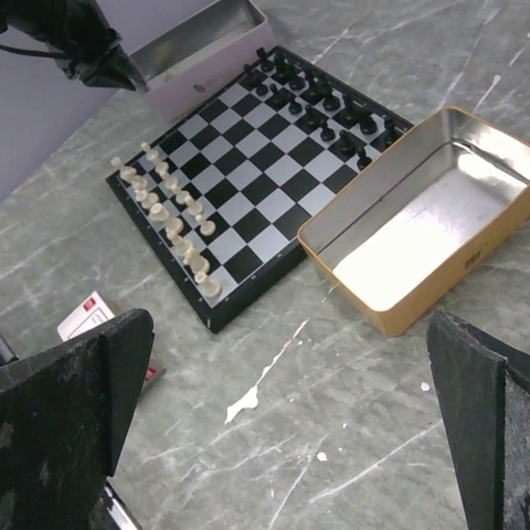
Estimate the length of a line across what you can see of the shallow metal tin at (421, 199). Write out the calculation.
Physical span: about 13.0 cm
Endpoints: (381, 155), (479, 261)
Span in the image = sqrt((479 - 381)^2 + (261 - 155)^2) = 144 px
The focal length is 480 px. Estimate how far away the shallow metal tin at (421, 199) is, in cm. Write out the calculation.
Distance from the camera = focal length * physical span / span in the image = 480 * 13.0 / 144 = 43.3 cm
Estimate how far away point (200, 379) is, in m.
0.430
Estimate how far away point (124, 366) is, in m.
0.128
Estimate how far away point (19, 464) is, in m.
0.082
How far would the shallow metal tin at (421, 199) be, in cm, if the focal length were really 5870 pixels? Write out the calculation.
Distance from the camera = focal length * physical span / span in the image = 5870 * 13.0 / 144 = 529.9 cm
